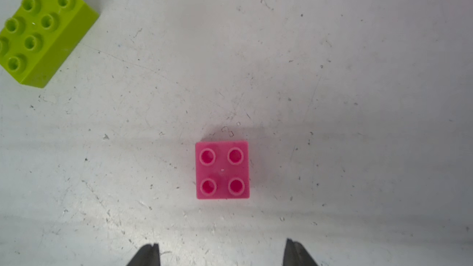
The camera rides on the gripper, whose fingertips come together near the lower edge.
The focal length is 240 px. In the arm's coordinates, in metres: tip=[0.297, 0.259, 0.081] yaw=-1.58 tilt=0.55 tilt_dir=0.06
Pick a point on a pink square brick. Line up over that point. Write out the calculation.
Pink square brick: at (220, 156)
Spot straight below the gripper: (225, 209)
Error right in the picture ≈ -0.002 m
Error up in the picture ≈ 0.034 m
Picture right, in the arm's axes = (cos(yaw), sin(yaw)) = (cos(-1.58), sin(-1.58)) = (-0.009, -1.000)
Picture up, in the arm's axes = (-sin(yaw), cos(yaw)) = (1.000, -0.009)
Move = error right * picture right + error up * picture up = -0.002 * (-0.009, -1.000) + 0.034 * (1.000, -0.009) = (0.034, 0.002) m
Goal = tip + move = (0.297, 0.259) + (0.034, 0.002) = (0.331, 0.261) m
Distance to move = sqrt(0.034^2 + 0.002^2) = 0.034 m
Lined up already (within 0.02 m)? 0.034 >= 0.02, so no
